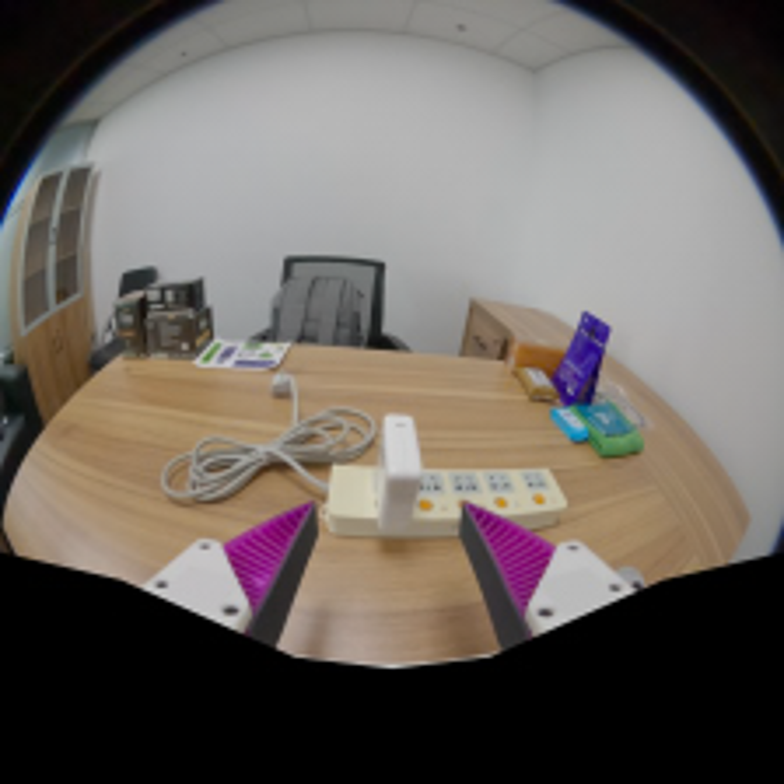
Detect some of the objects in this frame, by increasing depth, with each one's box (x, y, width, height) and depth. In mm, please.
1. white power strip: [144, 539, 108, 91]; 68 mm
2. white power strip: [525, 542, 109, 95]; 70 mm
3. white power adapter: [378, 413, 46, 119]; 217 mm
4. white power strip: [322, 466, 245, 73]; 300 mm
5. coiled gray cable: [161, 374, 217, 130]; 319 mm
6. green packet: [570, 402, 74, 56]; 447 mm
7. white power adapter: [270, 371, 20, 28]; 462 mm
8. dark cardboard box: [147, 276, 59, 36]; 472 mm
9. blue packet: [550, 410, 38, 31]; 490 mm
10. dark cardboard box: [147, 308, 67, 52]; 505 mm
11. purple bag: [553, 312, 56, 94]; 550 mm
12. gray backpack: [270, 276, 98, 70]; 1006 mm
13. black office chair: [252, 256, 158, 94]; 1144 mm

